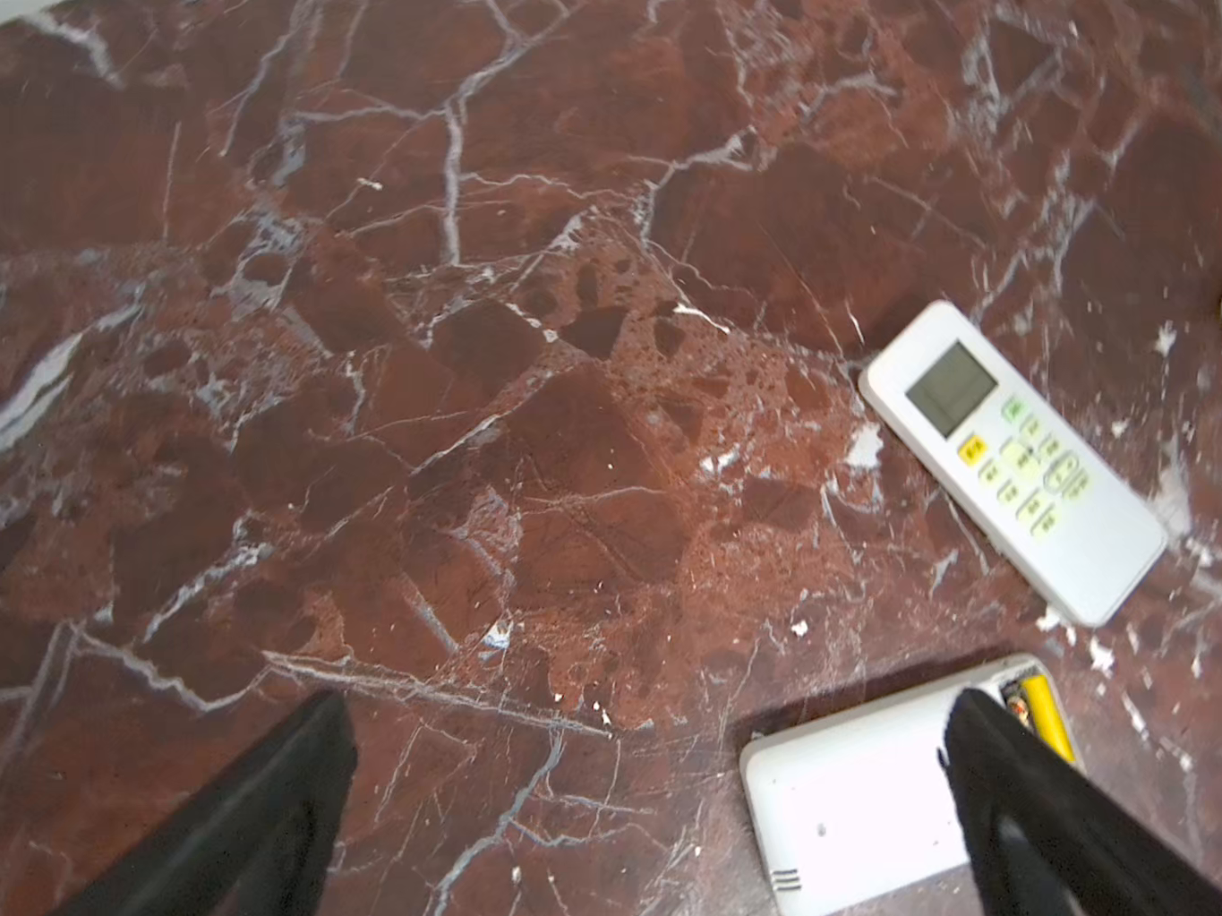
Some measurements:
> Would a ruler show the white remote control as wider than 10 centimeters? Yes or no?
No.
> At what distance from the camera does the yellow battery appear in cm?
23.4
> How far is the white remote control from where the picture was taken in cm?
25.1
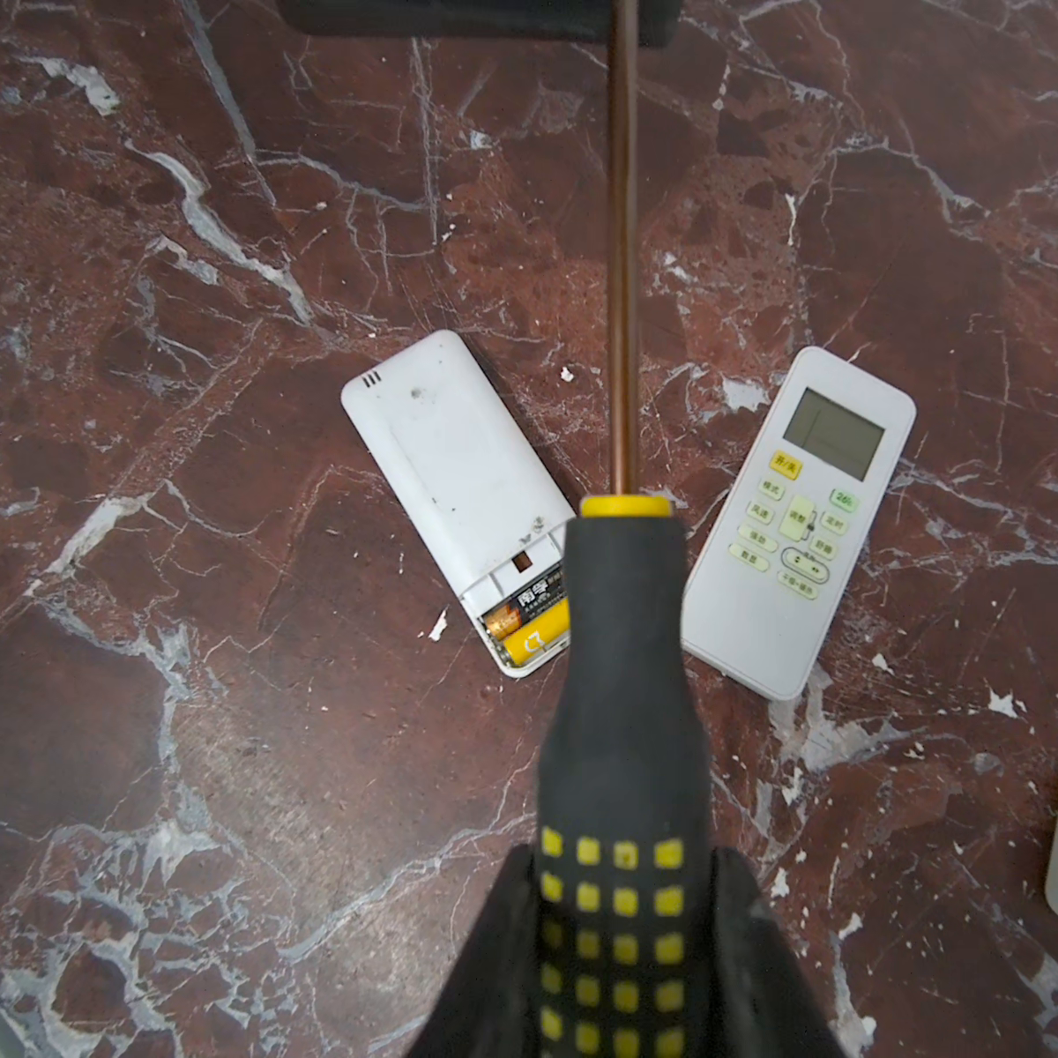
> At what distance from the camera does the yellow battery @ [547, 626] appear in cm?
22.3
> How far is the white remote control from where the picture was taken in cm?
22.7
